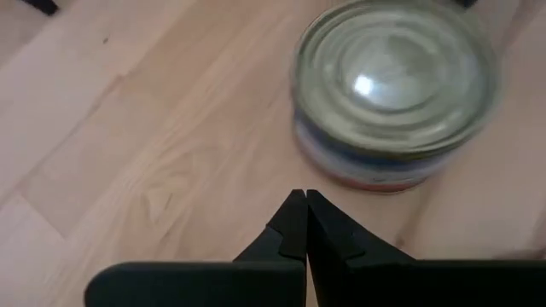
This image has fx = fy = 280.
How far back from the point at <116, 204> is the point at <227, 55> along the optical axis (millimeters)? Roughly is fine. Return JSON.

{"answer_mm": 27}

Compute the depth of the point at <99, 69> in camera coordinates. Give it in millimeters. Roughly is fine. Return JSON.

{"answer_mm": 188}

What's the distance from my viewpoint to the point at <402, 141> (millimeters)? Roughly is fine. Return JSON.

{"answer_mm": 101}

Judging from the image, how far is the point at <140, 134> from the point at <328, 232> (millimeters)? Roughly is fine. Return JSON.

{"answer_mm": 140}

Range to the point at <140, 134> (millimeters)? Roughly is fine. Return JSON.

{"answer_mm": 167}

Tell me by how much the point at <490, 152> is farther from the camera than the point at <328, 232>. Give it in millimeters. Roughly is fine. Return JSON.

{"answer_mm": 70}

